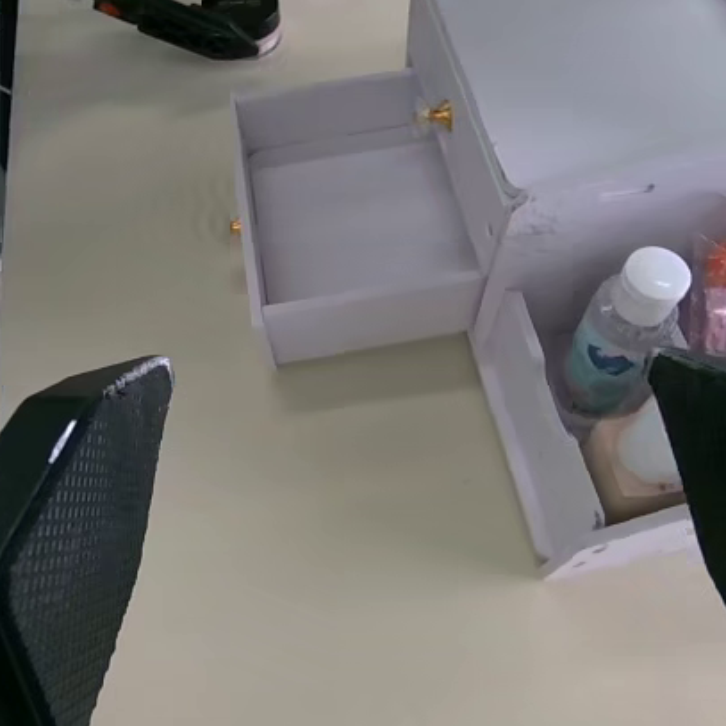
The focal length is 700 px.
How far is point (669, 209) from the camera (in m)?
0.30
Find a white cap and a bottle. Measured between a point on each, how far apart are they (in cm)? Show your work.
White cap: pixel (655, 279), depth ≈ 26.6 cm
Bottle: pixel (632, 314), depth ≈ 27.2 cm
Gap in the image plane ≈ 1.5 cm
Depth gap = 27.2 - 26.6 = 0.6 cm
Distance = √(gap in the image plane² + depth gap²) = √(1.5² + 0.6²) = 1.6 cm
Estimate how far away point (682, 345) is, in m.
0.30
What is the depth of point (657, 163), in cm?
27.6
